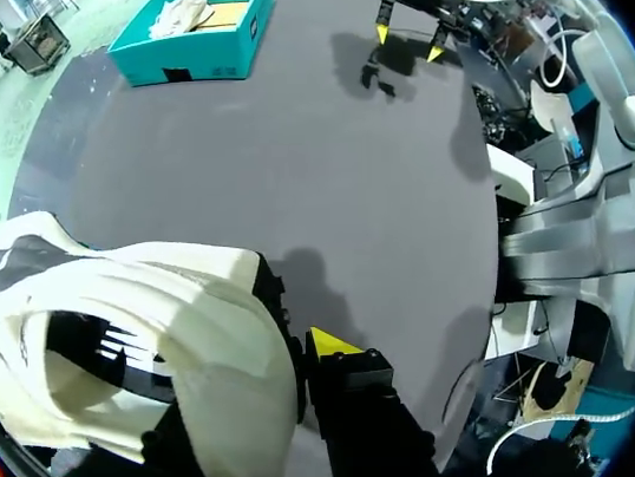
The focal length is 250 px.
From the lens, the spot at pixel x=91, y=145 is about 36.3 centimeters away.
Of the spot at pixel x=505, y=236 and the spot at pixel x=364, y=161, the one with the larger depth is the spot at pixel x=505, y=236.
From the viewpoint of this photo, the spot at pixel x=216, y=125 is 41.5 centimeters away.
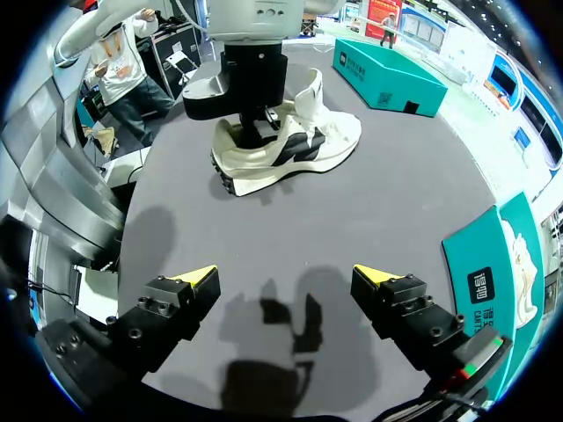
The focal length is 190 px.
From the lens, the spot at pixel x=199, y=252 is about 26.0 centimeters away.
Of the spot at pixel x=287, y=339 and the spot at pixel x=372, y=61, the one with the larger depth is the spot at pixel x=372, y=61.
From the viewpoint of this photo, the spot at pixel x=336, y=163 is 32.8 centimeters away.
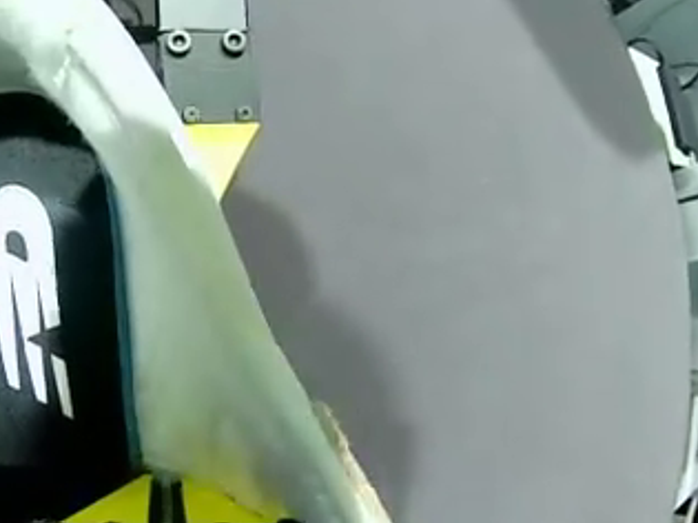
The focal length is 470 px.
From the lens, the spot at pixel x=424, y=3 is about 19.8 centimeters away.
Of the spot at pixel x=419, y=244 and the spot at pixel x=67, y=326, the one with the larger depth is the spot at pixel x=419, y=244.
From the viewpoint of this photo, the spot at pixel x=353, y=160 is 16.8 centimeters away.
